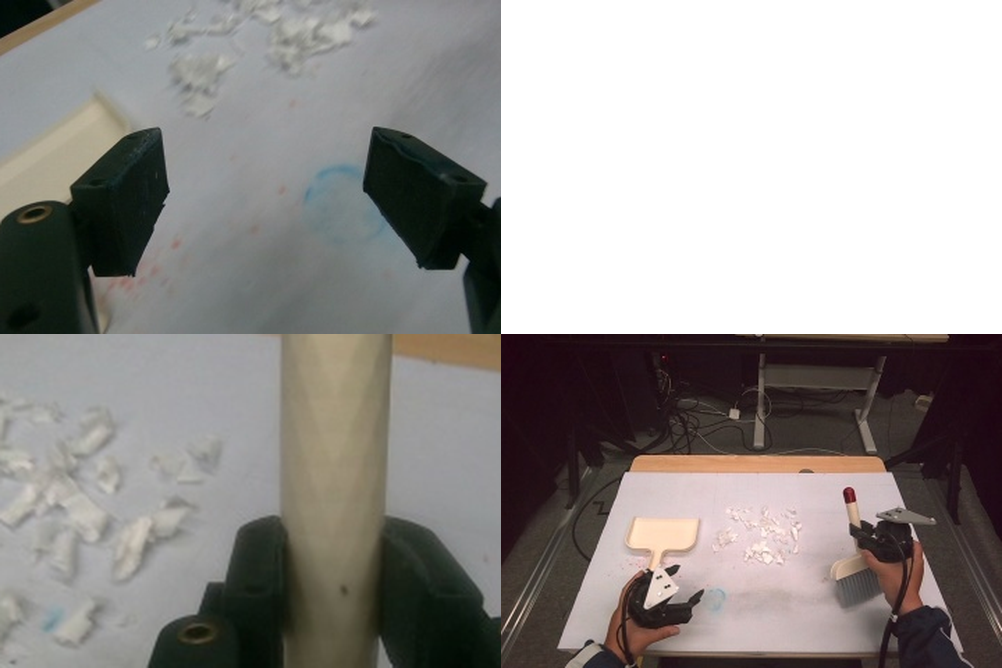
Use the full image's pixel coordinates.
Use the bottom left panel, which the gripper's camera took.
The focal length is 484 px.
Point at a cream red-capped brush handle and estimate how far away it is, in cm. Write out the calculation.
Position in the image: (333, 501)
Opposite edges: (289, 546), (380, 548)
Size in the image = √((380 - 289)² + (548 - 546)²) = 91 px
Actual size ≈ 1.8 cm
Depth = focal length × actual size / size in the image = 484 × 1.8 / 91 = 9.6 cm
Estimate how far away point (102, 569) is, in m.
0.238
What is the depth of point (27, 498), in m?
0.270
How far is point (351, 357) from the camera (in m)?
0.088
